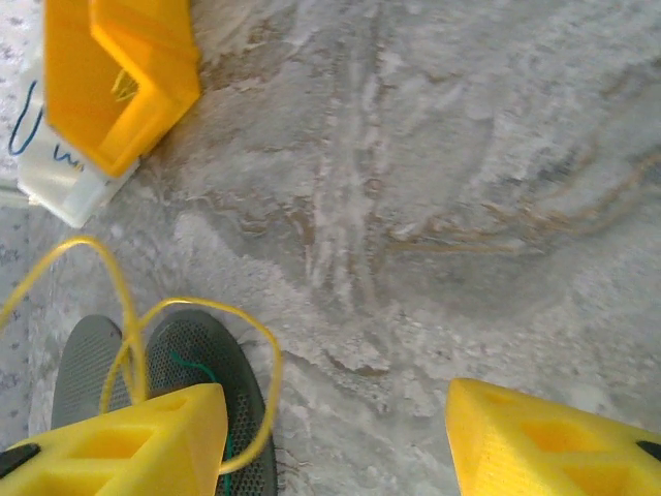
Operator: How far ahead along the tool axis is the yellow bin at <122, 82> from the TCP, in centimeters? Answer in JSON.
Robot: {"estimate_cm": 32.0}
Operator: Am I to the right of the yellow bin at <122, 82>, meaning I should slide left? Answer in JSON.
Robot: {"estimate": true}
